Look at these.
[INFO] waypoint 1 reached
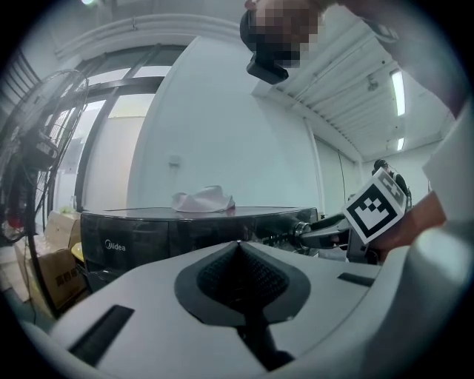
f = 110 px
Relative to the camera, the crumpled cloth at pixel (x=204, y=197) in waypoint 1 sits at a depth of 32.0 cm.
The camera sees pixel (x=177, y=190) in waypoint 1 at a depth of 88.9 cm.
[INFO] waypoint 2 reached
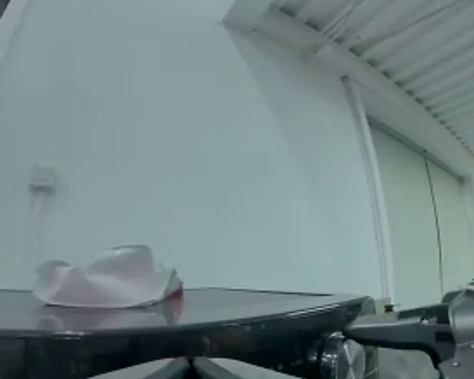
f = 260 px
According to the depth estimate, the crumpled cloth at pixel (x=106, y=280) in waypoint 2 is 27.3 cm from the camera.
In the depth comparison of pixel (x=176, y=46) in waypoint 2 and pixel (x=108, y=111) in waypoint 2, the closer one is pixel (x=108, y=111) in waypoint 2.
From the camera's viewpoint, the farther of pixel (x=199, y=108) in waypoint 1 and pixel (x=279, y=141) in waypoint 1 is pixel (x=279, y=141) in waypoint 1.
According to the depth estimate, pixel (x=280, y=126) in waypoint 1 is 149.8 cm from the camera.
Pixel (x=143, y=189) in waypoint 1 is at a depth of 78.4 cm.
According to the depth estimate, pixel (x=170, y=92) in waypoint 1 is 95.7 cm from the camera.
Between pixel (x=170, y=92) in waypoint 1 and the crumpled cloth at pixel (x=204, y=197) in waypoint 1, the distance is 148.7 cm.
